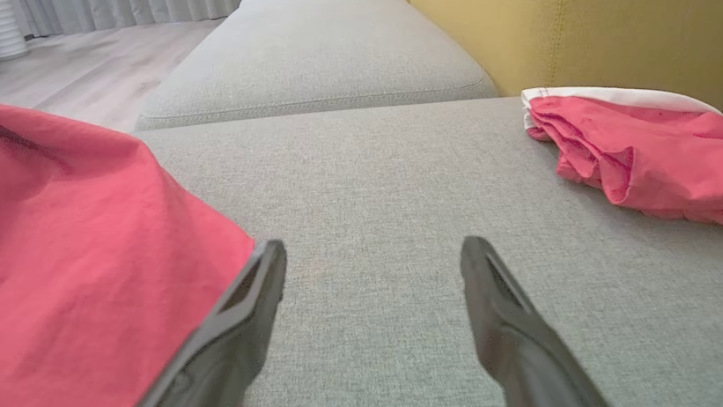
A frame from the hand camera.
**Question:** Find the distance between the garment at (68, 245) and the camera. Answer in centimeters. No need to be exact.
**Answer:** Depth: 21 centimeters.

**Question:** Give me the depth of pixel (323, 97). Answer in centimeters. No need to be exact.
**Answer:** It's about 63 centimeters away.

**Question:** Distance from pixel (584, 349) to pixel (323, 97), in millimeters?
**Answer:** Somewhere around 513 millimeters.

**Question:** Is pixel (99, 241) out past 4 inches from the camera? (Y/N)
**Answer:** Y

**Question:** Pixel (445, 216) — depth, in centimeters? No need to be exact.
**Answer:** 27 centimeters, roughly.

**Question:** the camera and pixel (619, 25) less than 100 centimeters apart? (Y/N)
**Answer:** Y

